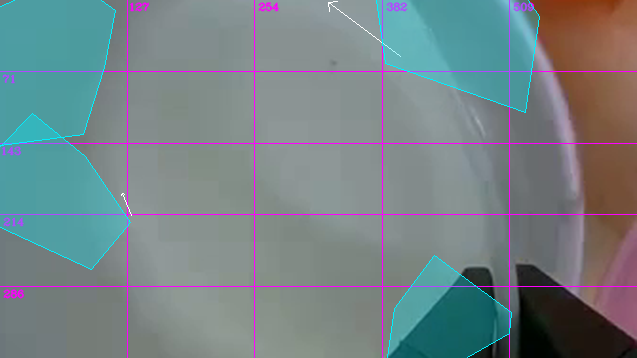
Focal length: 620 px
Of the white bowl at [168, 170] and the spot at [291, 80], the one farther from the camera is the white bowl at [168, 170].
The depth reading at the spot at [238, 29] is 0.15 m.
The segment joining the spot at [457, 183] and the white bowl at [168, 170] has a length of 0.08 m.
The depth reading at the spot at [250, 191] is 0.16 m.
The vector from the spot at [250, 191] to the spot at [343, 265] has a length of 0.03 m.
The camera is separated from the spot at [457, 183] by 0.13 m.
